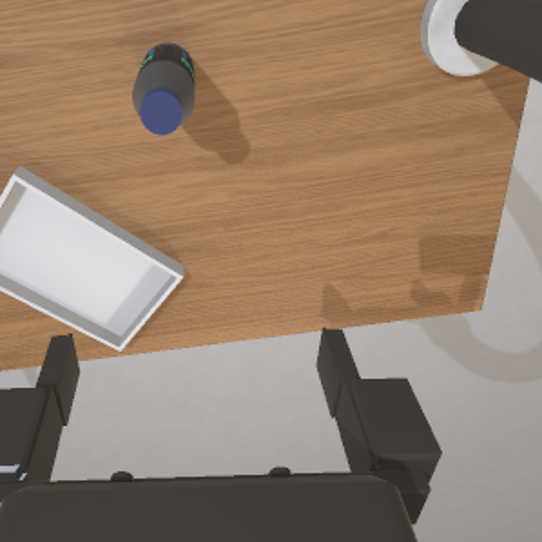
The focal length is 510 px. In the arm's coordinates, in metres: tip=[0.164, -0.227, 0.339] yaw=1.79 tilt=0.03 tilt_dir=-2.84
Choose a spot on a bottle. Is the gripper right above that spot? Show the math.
Bottle: pixel (165, 89)
Where the gripper would land: (193, 107)
Error right in the picture ≈ -0.020 m
Error up in the picture ≈ 0.022 m
Picture right, in the arm's axes = (cos(yaw), sin(yaw)) = (cos(1.79), sin(1.79)) = (-0.217, 0.976)
Picture up, in the arm's axes = (-sin(yaw), cos(yaw)) = (-0.976, -0.217)
Move = error right × picture right + error up × picture up = -0.020 × (-0.217, 0.976) + 0.022 × (-0.976, -0.217) = (-0.017, -0.024) m
Goal = tip + move = (0.164, -0.227) + (-0.017, -0.024) = (0.147, -0.251) m
Distance to move = √((-0.017)² + (-0.024)²) = 0.029 m
Lined up (within 0.02 m)? 0.029 ≥ 0.02, so no
